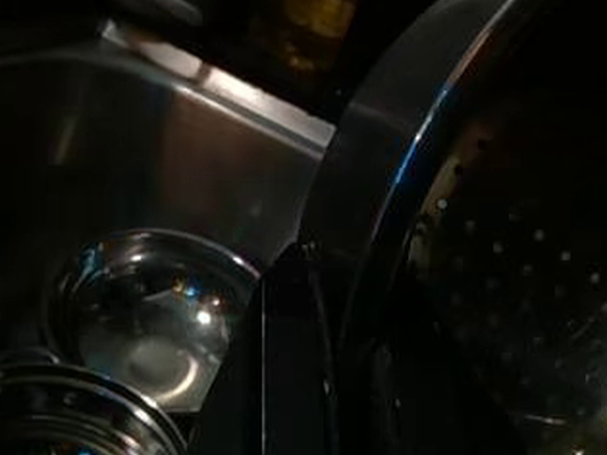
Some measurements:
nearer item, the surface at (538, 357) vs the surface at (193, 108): the surface at (538, 357)
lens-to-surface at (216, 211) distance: 59.0 centimetres
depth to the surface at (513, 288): 16.3 centimetres
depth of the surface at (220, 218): 59.1 centimetres
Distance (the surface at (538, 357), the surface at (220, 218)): 44.0 centimetres
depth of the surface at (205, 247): 57.8 centimetres
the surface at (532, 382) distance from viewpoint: 16.8 centimetres
